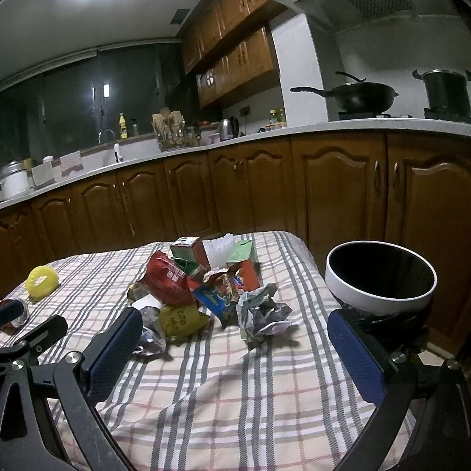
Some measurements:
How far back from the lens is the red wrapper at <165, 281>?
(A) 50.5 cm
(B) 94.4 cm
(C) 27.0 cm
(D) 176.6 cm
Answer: C
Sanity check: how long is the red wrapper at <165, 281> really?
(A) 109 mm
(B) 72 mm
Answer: B
